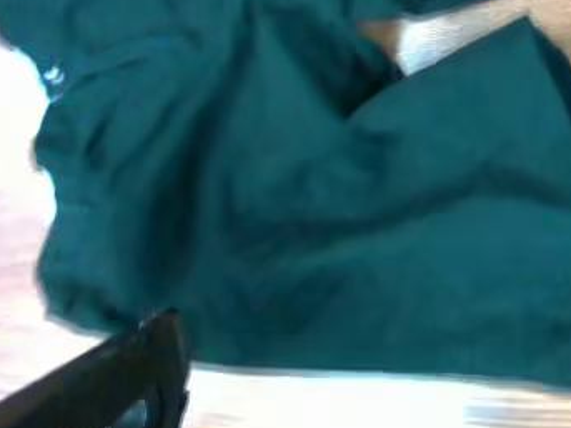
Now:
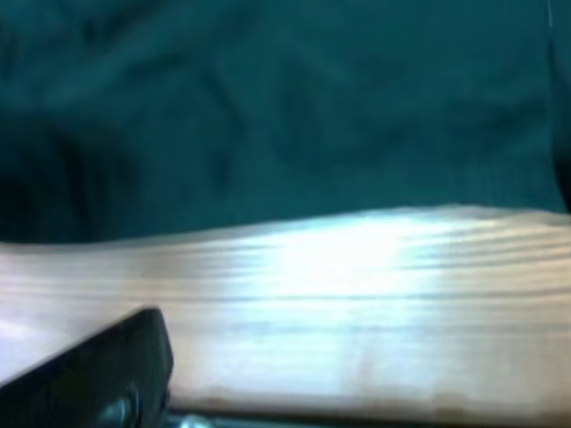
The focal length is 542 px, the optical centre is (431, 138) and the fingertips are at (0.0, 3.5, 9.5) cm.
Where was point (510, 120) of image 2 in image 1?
[563, 330]
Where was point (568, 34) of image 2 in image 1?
out of view
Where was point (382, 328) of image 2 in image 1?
out of view
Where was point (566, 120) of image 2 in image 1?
out of view
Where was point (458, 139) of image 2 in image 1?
[527, 335]
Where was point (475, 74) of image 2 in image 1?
[543, 297]
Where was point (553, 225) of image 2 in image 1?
out of view
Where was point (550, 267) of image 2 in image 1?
out of view
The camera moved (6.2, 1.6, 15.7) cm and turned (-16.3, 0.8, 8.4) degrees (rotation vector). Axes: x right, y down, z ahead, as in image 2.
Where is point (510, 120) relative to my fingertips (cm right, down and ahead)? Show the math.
Same point in image 1: (563, 330)
Lens distortion: small
Without the rotation = (563, 330) rotated by (16.3, -0.8, -8.4) degrees = (563, 149)
Disparity in x = 563 - 510 = 53 px
Pixels from centre = 563 - 431 = 132 px
Depth = (focal length * move right - pixels from centre * move ahead) / disparity = (542 * 6.2 - 132 * 15.7) / 53 = (3360.4 - 2072.4) / 53 = 1288 / 53 = 24.3 cm
Right of the camera = (x - centre x) * depth / focal length = (510 - 431) * 24.3 / 542 = 3.5 cm
Down from the camera = (y - centre y) * depth / focal length = (120 - 138) * 24.3 / 542 = -0.8 cm
Offset = (right, down, depth) - fingertips = (3.5, -0.8, 24.3) - (0.0, 3.5, 9.5) = (3.5, -4.3, 14.8) cm
If I closed now, would that point be between the fingertips? no
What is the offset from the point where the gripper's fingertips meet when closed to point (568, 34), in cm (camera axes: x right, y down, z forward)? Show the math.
Same point in image 1: out of view, so can't triangulate
Depth by eye ≈ 21.3 cm
Right of the camera = (x - centre x) * depth / focal length = (568 - 431) * 21.3 / 542 = 5.4 cm
Down from the camera = (y - centre y) * depth / focal length = (34 - 138) * 21.3 / 542 = -4.1 cm
Offset = (right, down, depth) - fingertips = (5.4, -4.1, 21.3) - (0.0, 3.5, 9.5) = (5.4, -7.6, 11.8) cm
If I closed now, would that point be between the fingertips? no
